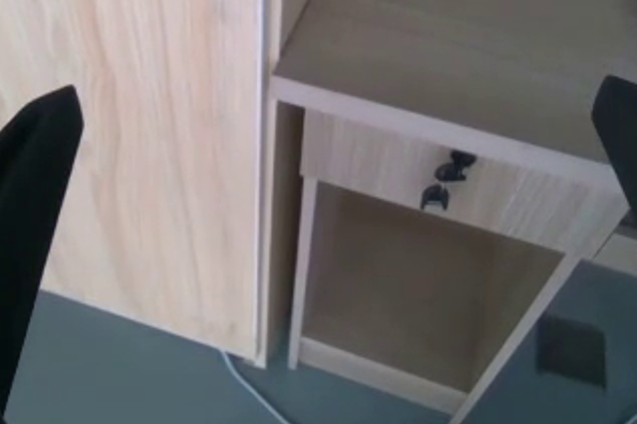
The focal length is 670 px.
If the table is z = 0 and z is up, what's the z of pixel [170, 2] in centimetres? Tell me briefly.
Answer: Its height is 4.9 centimetres.
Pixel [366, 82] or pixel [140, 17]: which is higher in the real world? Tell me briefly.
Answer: It's pixel [140, 17].
